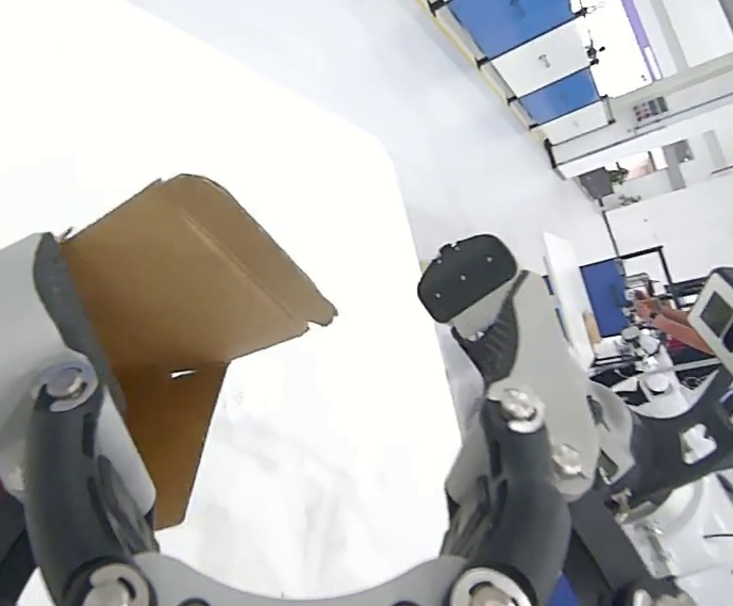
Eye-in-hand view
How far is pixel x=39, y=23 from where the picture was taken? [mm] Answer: 286
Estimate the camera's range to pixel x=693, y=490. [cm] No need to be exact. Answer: 31
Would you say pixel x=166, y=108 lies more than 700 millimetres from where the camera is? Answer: nope
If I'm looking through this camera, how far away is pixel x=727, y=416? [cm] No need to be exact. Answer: 28
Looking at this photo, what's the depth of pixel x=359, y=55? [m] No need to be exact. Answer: 2.66
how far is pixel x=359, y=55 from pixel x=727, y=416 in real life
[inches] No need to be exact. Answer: 109
